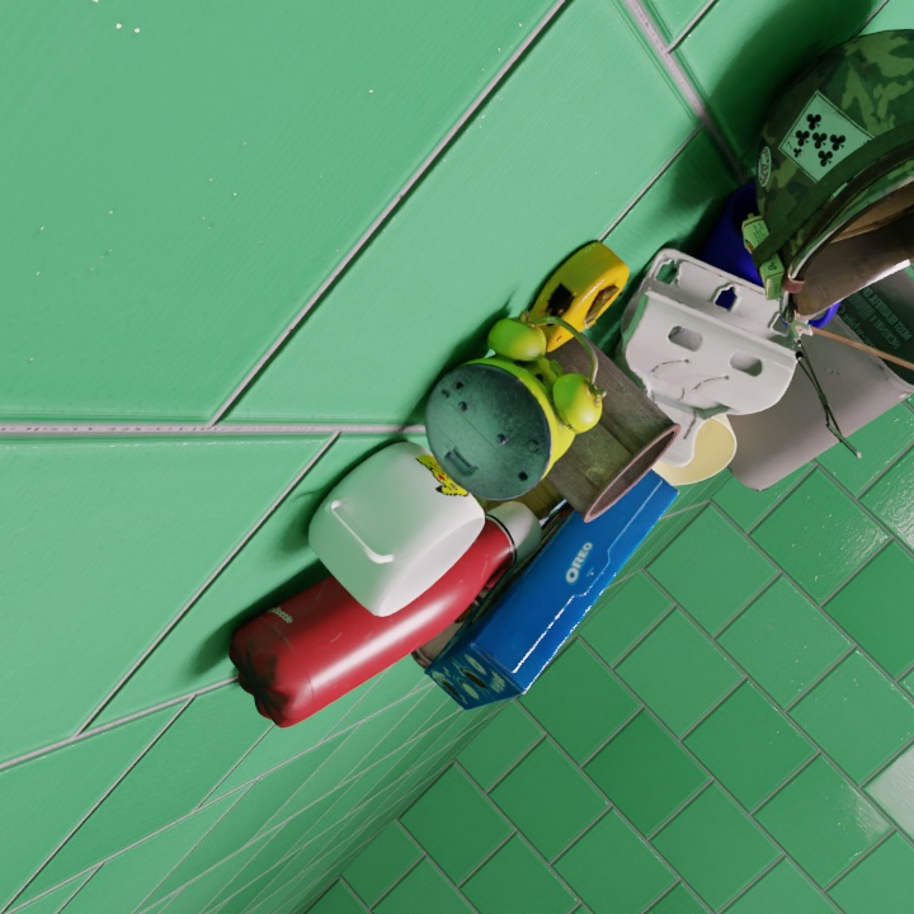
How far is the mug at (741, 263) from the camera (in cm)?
86.7
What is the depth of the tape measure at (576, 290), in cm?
70.3
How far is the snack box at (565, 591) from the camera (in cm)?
94.4
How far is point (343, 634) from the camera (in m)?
0.767
